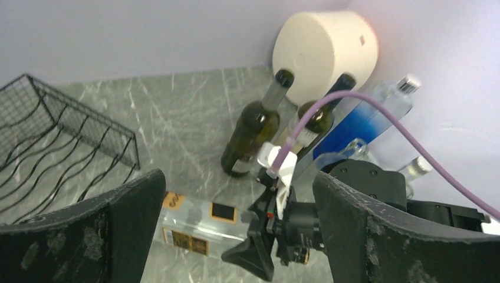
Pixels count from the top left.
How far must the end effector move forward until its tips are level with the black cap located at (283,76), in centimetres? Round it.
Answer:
23cm
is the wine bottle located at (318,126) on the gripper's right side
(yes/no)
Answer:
yes
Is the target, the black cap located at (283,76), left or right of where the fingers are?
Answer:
right
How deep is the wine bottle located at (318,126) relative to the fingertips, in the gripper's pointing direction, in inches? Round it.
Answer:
10in
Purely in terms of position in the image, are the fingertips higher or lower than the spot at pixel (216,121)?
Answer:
lower
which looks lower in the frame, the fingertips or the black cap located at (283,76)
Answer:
the fingertips
